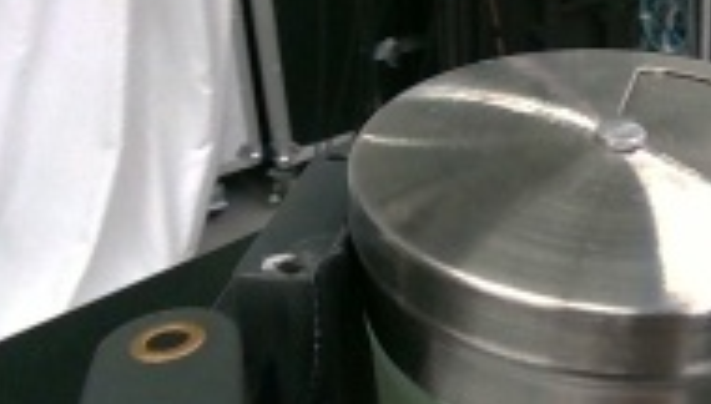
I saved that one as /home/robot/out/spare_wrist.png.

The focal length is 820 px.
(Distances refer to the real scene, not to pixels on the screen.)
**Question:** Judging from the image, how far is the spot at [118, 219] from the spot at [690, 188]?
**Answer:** 5.8 feet.

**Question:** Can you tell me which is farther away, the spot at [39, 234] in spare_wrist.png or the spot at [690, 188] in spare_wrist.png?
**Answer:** The spot at [39, 234] in spare_wrist.png.

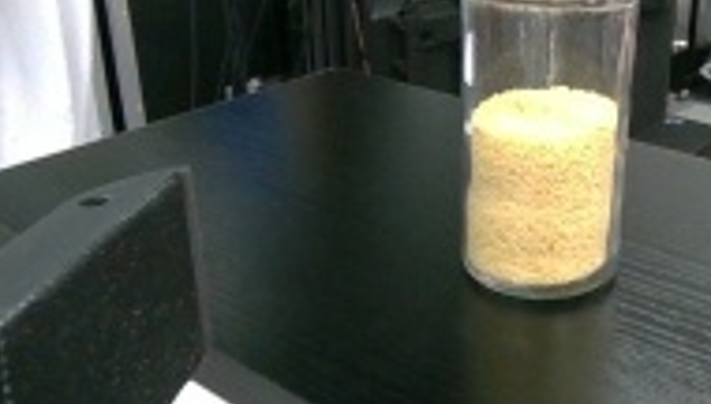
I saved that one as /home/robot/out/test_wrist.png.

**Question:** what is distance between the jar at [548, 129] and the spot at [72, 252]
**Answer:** 0.5 feet.

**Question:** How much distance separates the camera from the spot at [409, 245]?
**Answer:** 0.9 feet.

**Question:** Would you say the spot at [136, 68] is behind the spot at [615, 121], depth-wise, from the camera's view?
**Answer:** Yes.

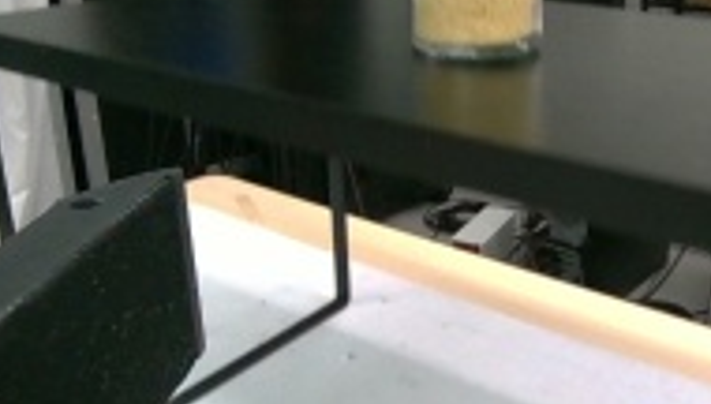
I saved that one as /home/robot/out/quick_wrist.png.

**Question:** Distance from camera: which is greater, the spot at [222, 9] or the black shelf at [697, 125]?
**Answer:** The spot at [222, 9].

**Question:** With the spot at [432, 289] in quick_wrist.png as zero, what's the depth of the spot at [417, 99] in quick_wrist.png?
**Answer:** -1.1 feet.

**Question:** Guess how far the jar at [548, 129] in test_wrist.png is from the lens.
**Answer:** 0.7 feet.

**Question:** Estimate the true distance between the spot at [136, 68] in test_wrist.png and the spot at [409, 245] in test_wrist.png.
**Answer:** 6.1 feet.

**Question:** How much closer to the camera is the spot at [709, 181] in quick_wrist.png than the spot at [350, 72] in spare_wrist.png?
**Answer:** 6.3 feet.

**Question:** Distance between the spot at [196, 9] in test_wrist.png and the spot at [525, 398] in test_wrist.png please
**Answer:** 6.5 feet.

